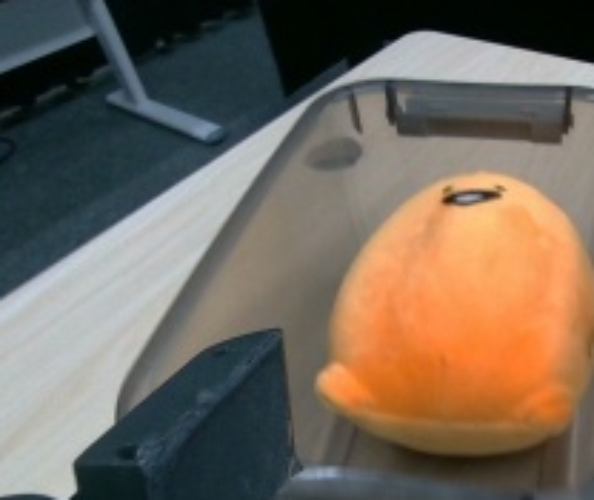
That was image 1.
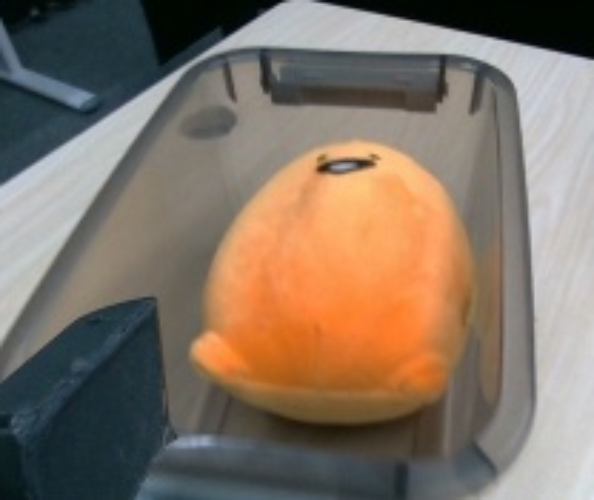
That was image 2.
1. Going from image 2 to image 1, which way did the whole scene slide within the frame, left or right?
Right.
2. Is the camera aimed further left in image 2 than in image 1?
No.
